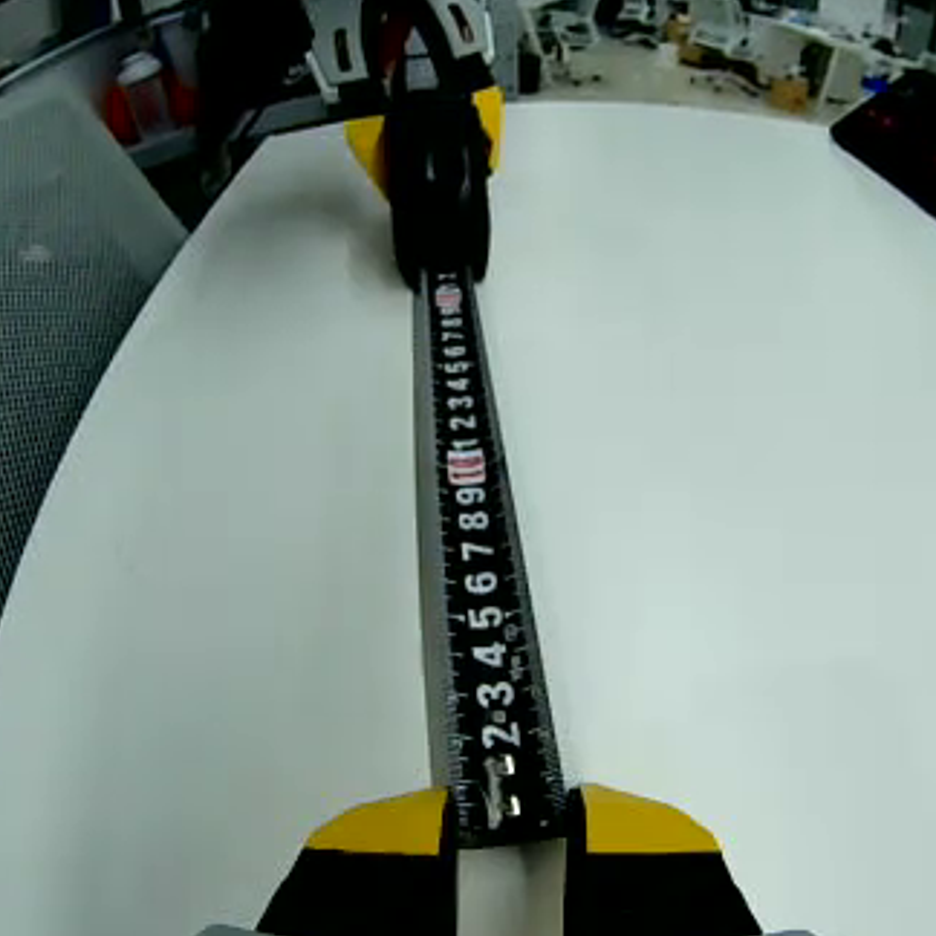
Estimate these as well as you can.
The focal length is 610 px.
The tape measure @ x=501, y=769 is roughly 0.03 metres across.
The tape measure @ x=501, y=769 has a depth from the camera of 0.12 metres.
